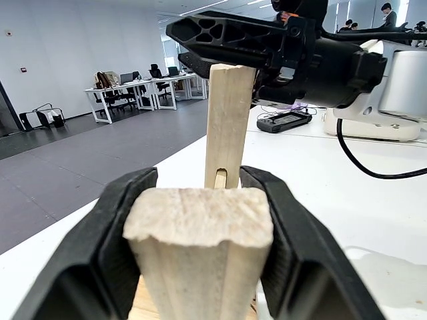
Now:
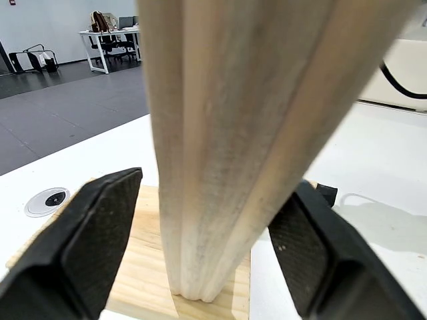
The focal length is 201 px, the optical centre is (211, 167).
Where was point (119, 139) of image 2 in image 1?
hidden
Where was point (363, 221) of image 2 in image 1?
[360, 268]
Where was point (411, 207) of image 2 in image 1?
[405, 247]
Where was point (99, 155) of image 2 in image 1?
hidden
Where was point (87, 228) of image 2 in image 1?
on the gripper
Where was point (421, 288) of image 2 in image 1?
out of view
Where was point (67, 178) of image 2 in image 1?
hidden
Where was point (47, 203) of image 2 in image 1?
hidden
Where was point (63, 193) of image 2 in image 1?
hidden
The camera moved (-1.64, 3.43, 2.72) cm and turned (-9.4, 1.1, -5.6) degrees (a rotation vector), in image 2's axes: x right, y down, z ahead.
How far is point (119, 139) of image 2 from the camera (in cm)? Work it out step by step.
Same point in image 1: hidden, so can't triangulate
Estimated depth ≈ 45.7 cm
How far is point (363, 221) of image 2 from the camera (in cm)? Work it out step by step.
Same point in image 1: (360, 268)
Lens distortion: small
Without the rotation = (360, 268) rotated by (9.4, -1.1, 5.6) degrees = (336, 241)
Disparity in x = 336 − 363 = -27 px
Pixels from centre = 336 − 211 = 125 px
Depth = (focal length × move right − pixels from centre × move ahead) ÷ disparity = (201 × (-1.64) − 125 × 2.72) ÷ (-27) = (-329.64 − 340) ÷ (-27) = -669.64 ÷ (-27) = 24.8 cm
